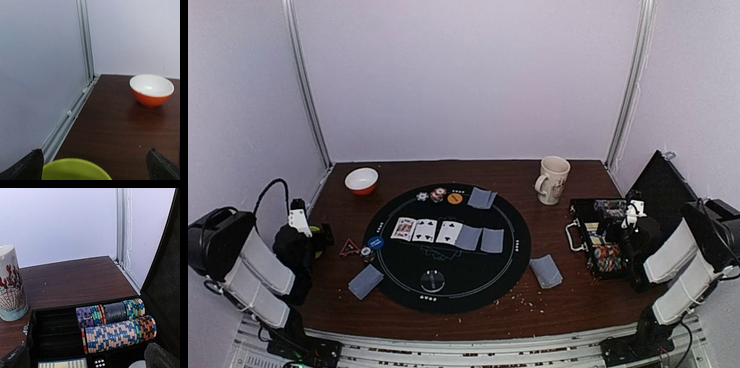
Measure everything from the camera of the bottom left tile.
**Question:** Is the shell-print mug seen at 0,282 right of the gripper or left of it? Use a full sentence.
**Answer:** The lateral correction needed for the shell-print mug seen at 0,282 is to the left.

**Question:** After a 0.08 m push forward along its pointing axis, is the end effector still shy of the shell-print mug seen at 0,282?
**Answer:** yes

